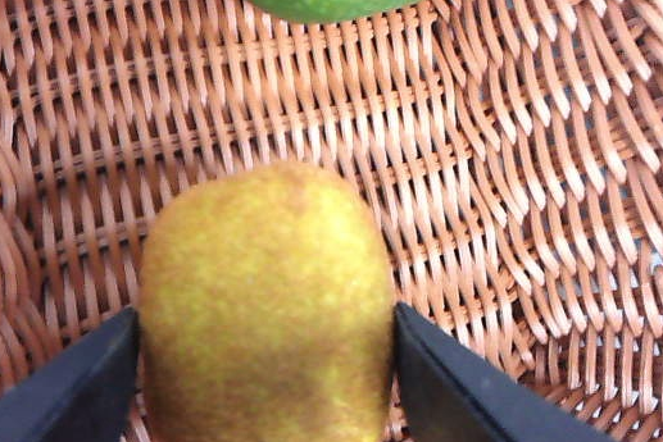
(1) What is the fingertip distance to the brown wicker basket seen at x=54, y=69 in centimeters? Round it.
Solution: 9 centimeters.
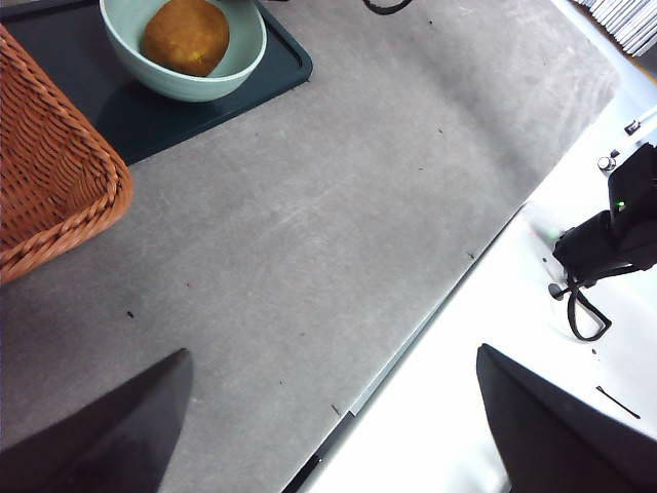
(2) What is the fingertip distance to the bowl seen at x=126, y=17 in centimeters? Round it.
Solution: 37 centimeters.
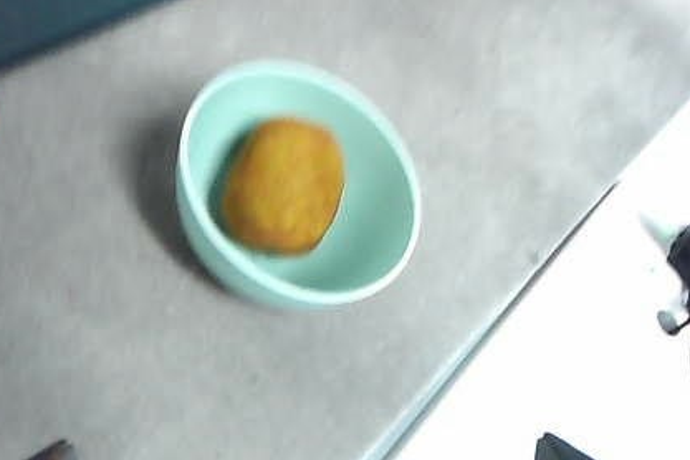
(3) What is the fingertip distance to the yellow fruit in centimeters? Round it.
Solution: 24 centimeters.
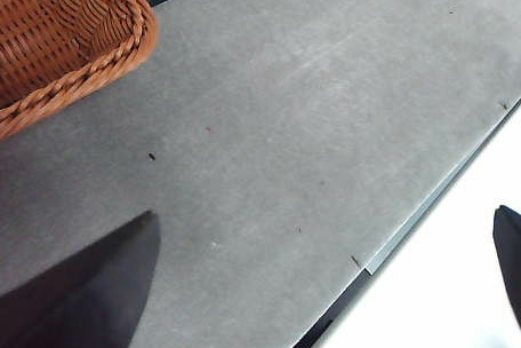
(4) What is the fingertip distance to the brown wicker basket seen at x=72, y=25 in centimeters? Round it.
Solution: 30 centimeters.
